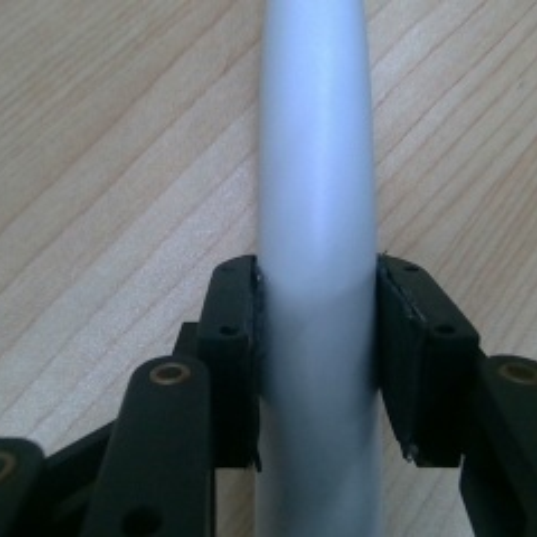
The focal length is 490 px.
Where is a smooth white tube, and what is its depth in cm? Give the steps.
Location: (318, 479)
Opposite edges: (262, 268), (372, 268)
Size in the image = 372 - 262 = 110 px
Real size ≈ 2.1 cm
Distance from the camera = focal length · real size / size in the image = 490 · 2.1 / 110 = 9.4 cm
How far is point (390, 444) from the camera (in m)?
0.116
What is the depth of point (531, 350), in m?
0.120
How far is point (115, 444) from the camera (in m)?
0.057
